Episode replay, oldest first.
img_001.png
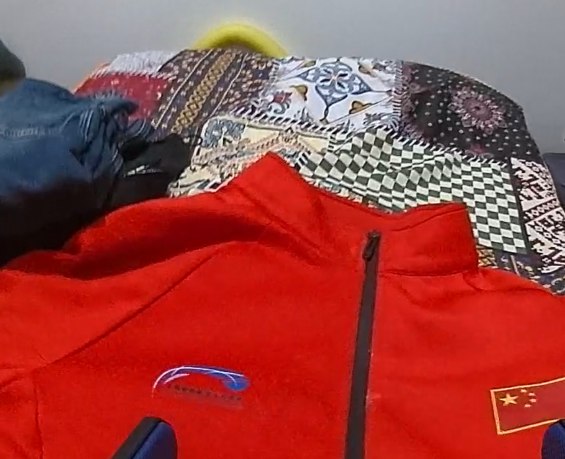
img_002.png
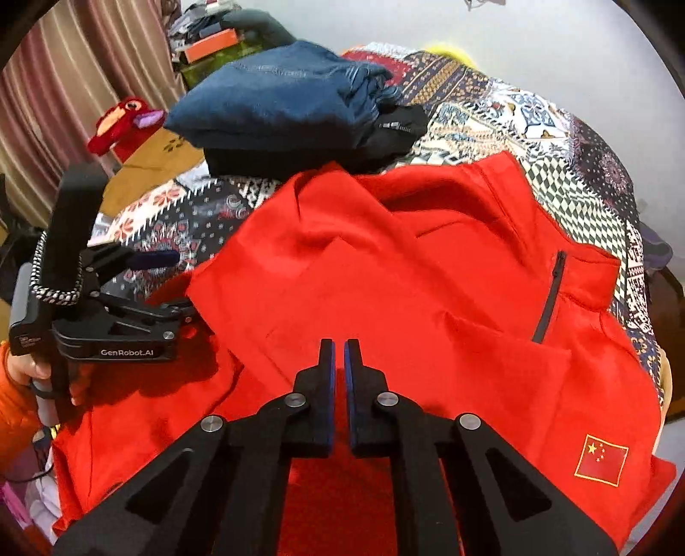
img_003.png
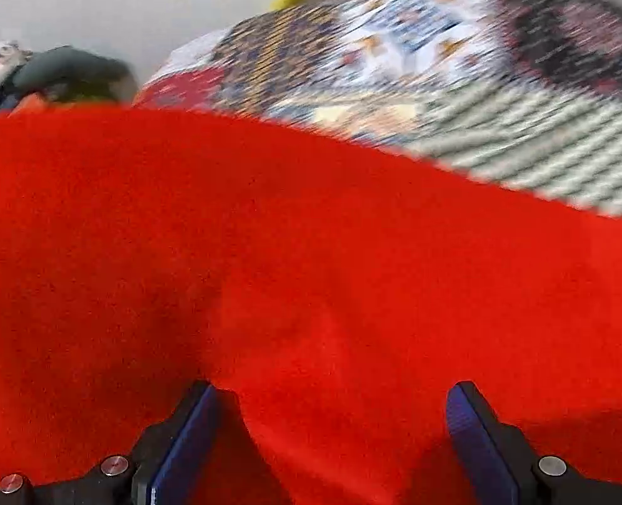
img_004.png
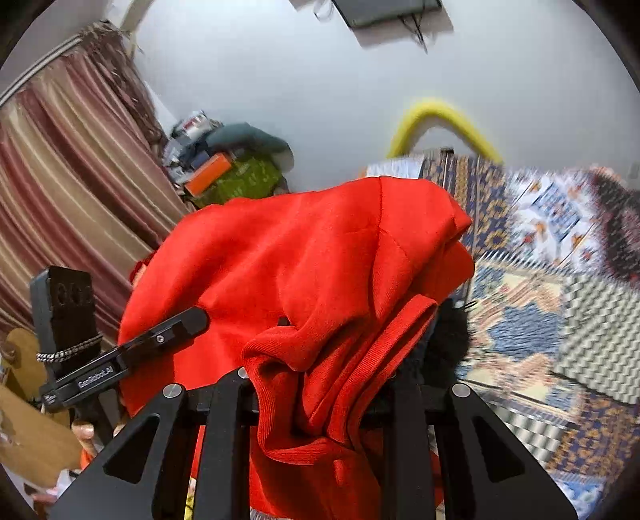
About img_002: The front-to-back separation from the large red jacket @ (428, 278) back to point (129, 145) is 491 millimetres.
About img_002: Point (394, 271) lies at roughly 207 millimetres from the camera.
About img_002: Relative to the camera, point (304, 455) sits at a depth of 66 millimetres.
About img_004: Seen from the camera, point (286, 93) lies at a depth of 1064 millimetres.
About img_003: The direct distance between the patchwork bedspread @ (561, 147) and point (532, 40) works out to 157 millimetres.
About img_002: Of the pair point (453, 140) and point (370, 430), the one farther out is point (453, 140).
